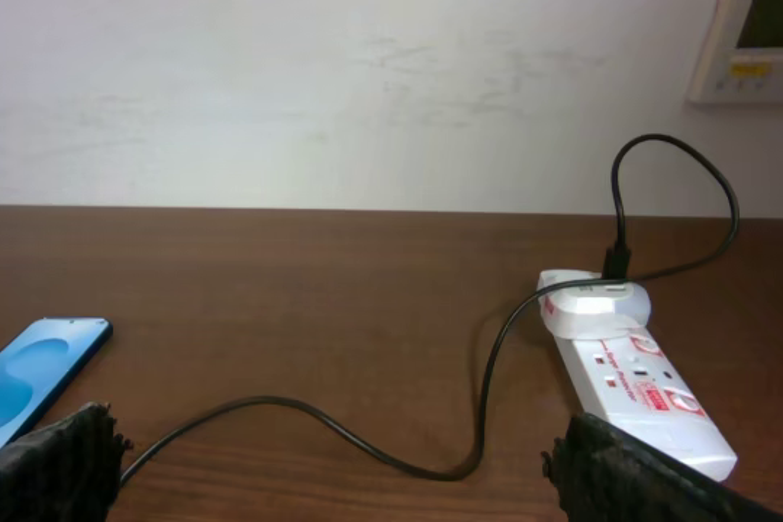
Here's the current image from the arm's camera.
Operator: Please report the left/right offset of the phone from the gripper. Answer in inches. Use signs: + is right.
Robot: -9.4
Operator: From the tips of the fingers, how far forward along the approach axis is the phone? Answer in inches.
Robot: 7.3
